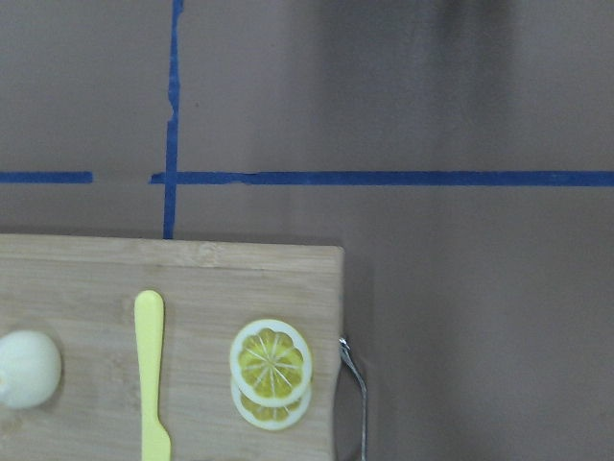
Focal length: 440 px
### Roughly how far is the point at (199, 316) from the point at (327, 139) in the actual scene, in mm?
159 millimeters

### How far would I have to move to get from the point at (446, 157) to the point at (429, 127) in a straight line, in mm?
25 millimeters

### Measure how far the point at (367, 318) and the point at (93, 306) are from each other. I need it in mm.
211 millimeters

### Estimate depth: the point at (199, 316). I need it in mm.
323 millimeters

### What depth does the camera see the point at (327, 139) at, in mm?
323 millimeters

